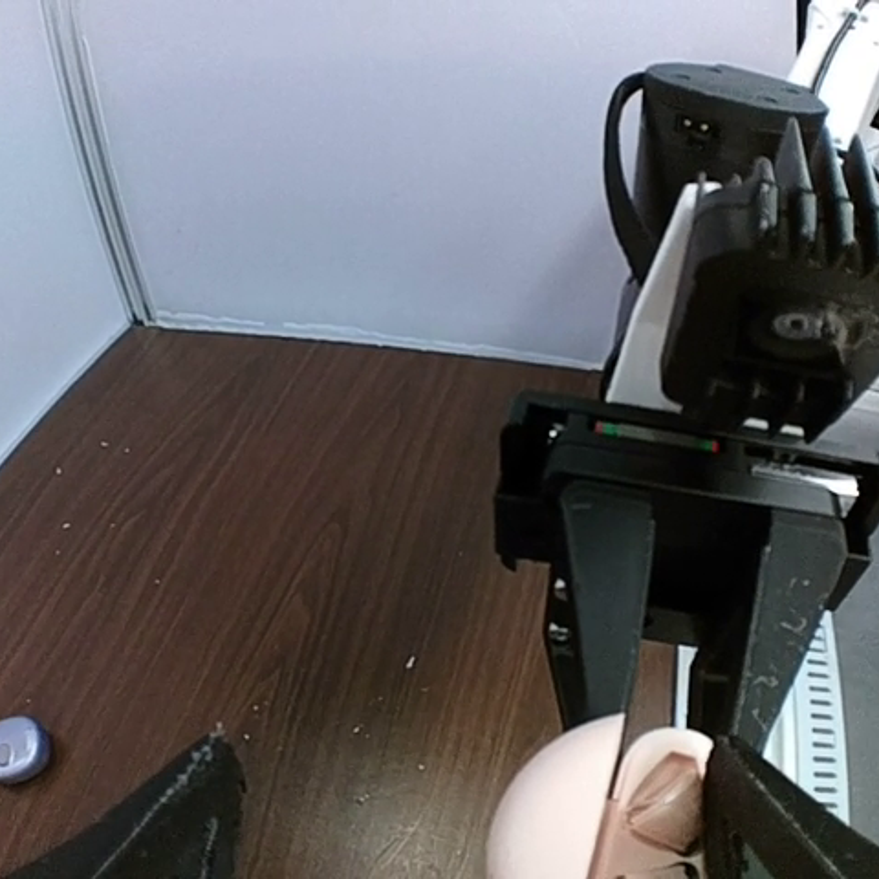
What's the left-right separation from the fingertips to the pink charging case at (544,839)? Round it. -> Probably 1 cm to the right.
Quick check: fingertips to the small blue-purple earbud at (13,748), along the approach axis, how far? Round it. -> 14 cm along the approach axis.
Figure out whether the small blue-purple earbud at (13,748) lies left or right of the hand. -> Going by the photo, left.
